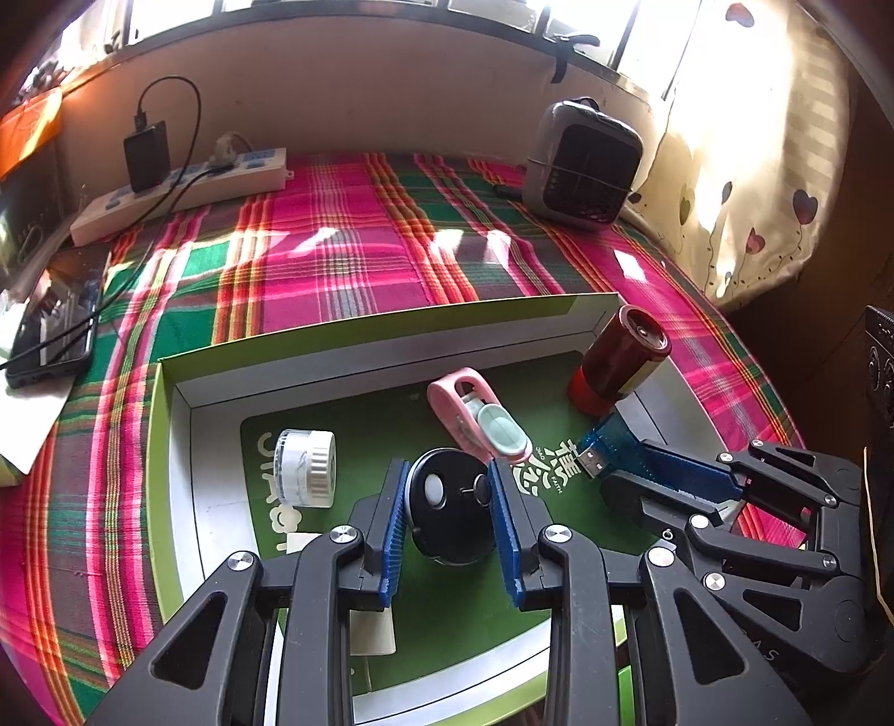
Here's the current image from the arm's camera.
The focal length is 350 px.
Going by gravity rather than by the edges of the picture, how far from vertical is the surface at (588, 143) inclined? Approx. 6°.
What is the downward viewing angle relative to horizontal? Approx. 48°.
